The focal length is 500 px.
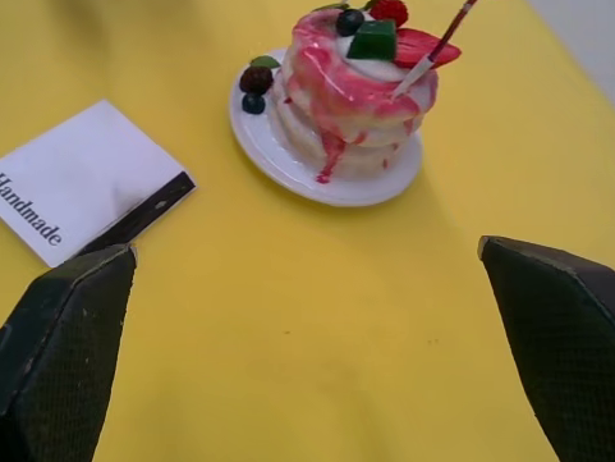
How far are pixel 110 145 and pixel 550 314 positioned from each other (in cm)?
22.3

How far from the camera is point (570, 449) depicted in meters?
0.079

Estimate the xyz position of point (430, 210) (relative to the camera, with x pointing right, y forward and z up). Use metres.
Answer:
(0.072, 0.304, 0.013)

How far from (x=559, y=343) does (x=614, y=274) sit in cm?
1.3

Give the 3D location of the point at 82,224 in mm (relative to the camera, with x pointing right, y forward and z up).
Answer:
(-102, 219, 3)

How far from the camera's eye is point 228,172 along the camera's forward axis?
0.272 meters

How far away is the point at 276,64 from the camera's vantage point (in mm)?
297

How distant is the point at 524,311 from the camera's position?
9.0 cm

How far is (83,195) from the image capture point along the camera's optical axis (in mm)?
226

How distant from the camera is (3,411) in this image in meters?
0.054

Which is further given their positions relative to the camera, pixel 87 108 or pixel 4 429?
pixel 87 108

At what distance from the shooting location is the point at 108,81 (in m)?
0.277

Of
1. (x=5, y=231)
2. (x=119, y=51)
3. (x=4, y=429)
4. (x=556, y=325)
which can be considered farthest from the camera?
(x=119, y=51)

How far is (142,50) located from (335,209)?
15.4 cm

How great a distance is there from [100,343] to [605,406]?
0.074 metres

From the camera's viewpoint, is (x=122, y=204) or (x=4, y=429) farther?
(x=122, y=204)

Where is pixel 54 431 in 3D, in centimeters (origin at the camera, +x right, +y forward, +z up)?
(-3.3, 6.4, -2.6)

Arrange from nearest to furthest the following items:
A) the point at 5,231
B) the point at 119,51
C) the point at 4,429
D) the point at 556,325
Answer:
the point at 4,429 → the point at 556,325 → the point at 5,231 → the point at 119,51

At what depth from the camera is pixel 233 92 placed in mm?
285

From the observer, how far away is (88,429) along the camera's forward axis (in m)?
0.076

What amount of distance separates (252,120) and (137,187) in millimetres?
76

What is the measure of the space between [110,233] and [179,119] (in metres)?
0.087
